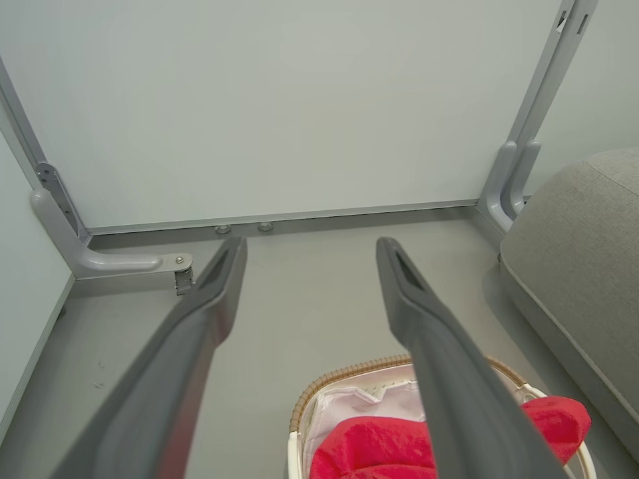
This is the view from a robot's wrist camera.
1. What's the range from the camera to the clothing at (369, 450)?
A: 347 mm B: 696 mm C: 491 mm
A
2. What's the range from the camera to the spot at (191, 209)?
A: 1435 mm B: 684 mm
B
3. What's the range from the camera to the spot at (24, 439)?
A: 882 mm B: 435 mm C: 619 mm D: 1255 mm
B
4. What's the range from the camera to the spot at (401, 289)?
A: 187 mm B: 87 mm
B
